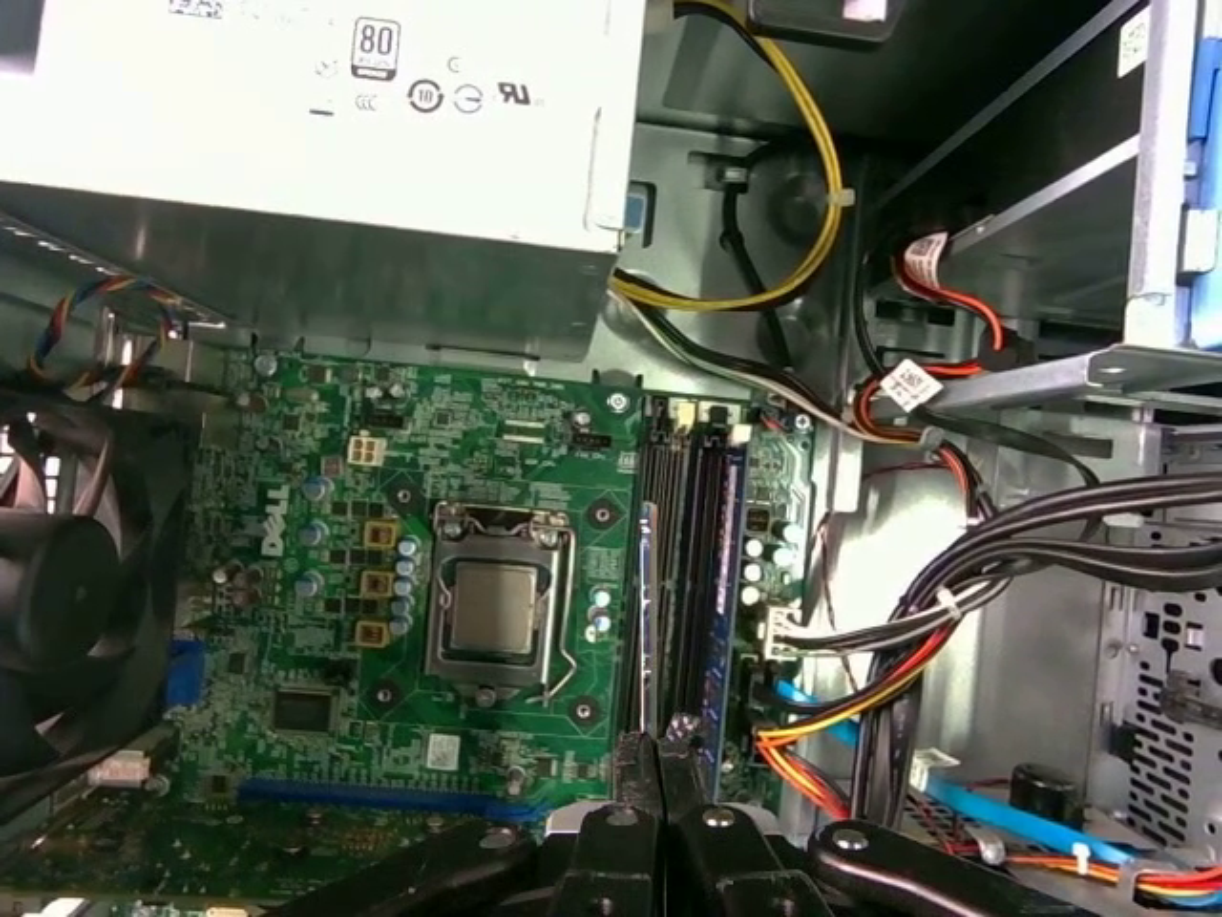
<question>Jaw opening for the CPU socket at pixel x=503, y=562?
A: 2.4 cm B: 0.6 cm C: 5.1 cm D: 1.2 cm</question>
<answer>C</answer>
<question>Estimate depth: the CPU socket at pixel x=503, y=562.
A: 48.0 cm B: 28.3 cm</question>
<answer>B</answer>
